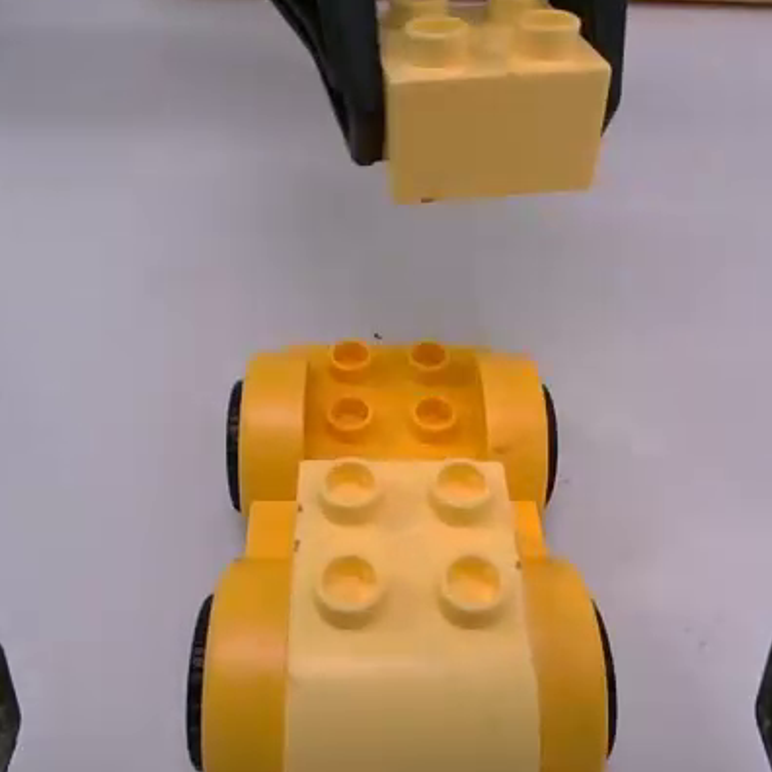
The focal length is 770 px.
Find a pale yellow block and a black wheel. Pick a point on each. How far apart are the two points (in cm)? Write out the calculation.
Pale yellow block: at (414, 743), depth ~ 9.5 cm
Black wheel: at (193, 714), depth ~ 10.5 cm
Difference in the image plane ~ 3.0 cm
Depth difference = 10.5 - 9.5 = 1.0 cm
Straight-line distance = sqrt(difference in the image plane**2 + depth difference**2) = sqrt(3.0**2 + 1.0**2) = 3.2 cm
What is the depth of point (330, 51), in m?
0.12
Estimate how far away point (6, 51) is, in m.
0.32
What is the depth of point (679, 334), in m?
0.20
